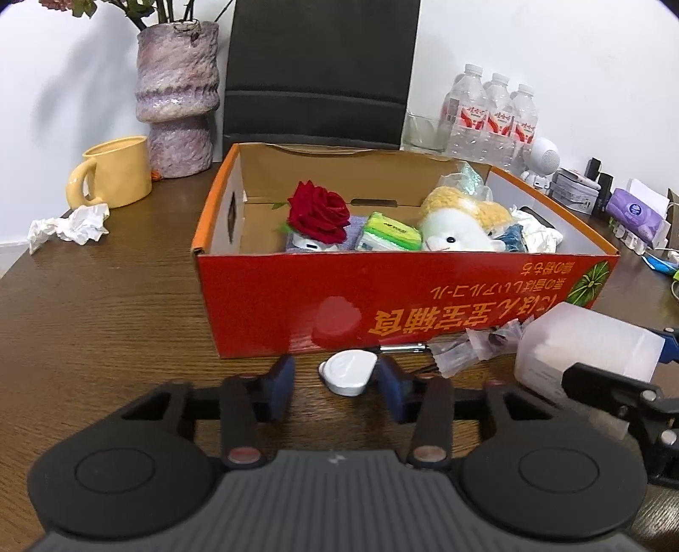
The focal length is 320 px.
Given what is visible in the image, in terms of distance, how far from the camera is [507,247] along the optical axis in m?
0.238

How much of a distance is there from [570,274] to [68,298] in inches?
15.52

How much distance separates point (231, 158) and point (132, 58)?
41.3 cm

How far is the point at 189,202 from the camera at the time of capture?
34.4 centimetres

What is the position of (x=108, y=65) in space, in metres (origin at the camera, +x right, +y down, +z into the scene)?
(-0.419, -0.400, 0.353)

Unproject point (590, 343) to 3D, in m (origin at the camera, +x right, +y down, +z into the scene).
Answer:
(0.129, 0.030, 0.122)

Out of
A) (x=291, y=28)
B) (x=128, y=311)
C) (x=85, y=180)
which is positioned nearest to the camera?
(x=128, y=311)

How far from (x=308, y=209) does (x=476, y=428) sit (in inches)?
7.27

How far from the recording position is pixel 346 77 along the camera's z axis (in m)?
0.362

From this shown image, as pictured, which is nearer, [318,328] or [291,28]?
[318,328]

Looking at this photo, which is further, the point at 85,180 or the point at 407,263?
the point at 85,180

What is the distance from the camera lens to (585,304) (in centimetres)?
22.6

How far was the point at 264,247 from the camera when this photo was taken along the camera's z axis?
0.272 meters

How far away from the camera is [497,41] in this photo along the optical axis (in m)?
0.413

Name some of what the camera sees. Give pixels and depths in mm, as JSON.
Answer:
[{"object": "plush toy", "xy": [458, 225], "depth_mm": 235}, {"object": "small white cup-shaped lid", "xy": [348, 372], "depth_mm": 160}, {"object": "yellow mug", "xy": [115, 174], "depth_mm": 299}, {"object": "purple vase", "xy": [178, 98], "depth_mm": 336}, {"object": "green tissue pack", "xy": [391, 238], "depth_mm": 237}, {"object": "red cardboard box", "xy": [297, 289], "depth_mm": 146}]

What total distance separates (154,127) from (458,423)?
1.648ft

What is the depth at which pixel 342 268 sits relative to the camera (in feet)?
0.469

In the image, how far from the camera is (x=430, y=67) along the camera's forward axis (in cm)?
45.2
